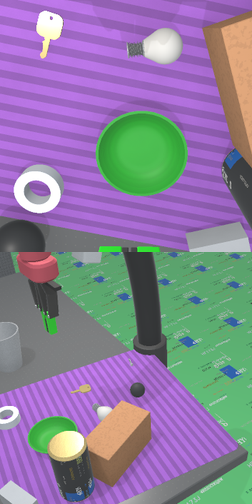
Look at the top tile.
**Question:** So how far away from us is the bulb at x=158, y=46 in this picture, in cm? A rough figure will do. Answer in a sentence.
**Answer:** The bulb at x=158, y=46 sits about 30 centimetres away.

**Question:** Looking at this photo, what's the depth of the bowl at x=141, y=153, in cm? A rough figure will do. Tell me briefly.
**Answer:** Roughly 37 centimetres.

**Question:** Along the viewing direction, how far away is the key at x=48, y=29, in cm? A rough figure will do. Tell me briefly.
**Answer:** Approximately 33 centimetres.

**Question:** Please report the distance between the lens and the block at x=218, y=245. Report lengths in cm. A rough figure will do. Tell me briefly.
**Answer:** Around 37 centimetres.

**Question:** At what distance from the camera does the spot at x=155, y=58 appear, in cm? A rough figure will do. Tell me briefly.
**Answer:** Estimated at 31 centimetres.

